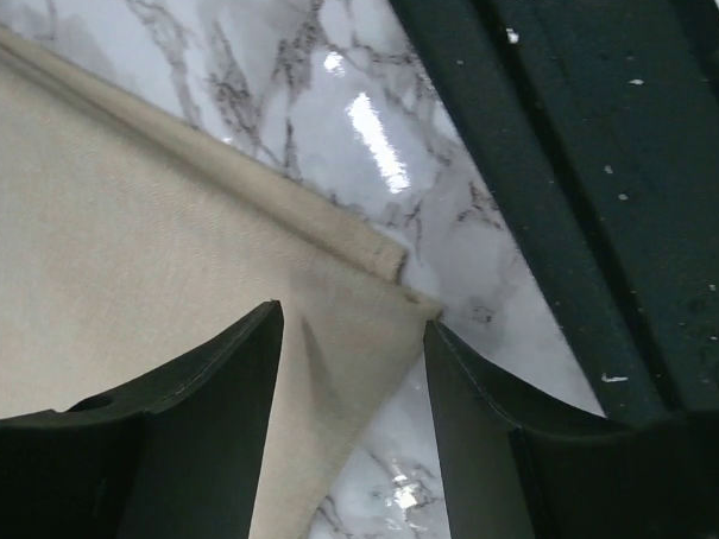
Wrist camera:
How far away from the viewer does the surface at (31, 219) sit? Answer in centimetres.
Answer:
around 20.9 cm
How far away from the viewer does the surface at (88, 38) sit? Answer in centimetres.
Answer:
around 18.4 cm
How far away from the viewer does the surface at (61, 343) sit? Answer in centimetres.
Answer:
around 21.5 cm
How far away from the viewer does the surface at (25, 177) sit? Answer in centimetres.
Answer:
around 20.6 cm
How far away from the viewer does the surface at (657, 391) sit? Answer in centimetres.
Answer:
around 13.8 cm
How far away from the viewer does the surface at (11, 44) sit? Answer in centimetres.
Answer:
around 19.7 cm
